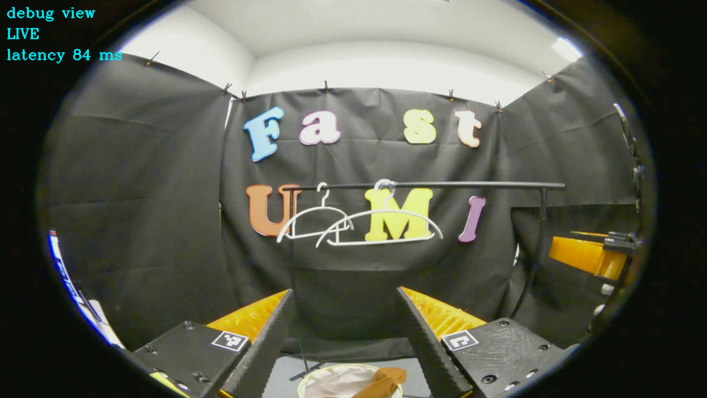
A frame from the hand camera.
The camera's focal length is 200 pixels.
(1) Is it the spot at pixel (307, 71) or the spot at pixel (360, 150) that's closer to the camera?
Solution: the spot at pixel (360, 150)
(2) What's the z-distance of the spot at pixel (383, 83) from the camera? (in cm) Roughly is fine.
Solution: 101 centimetres
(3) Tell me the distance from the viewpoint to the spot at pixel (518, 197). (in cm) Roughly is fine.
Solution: 78 centimetres
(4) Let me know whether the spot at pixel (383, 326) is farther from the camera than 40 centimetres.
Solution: yep
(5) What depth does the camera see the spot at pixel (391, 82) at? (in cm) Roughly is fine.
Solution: 100 centimetres
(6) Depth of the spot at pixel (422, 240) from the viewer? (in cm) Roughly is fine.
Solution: 92 centimetres
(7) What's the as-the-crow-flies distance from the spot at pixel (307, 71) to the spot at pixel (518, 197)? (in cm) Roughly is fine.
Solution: 163 centimetres
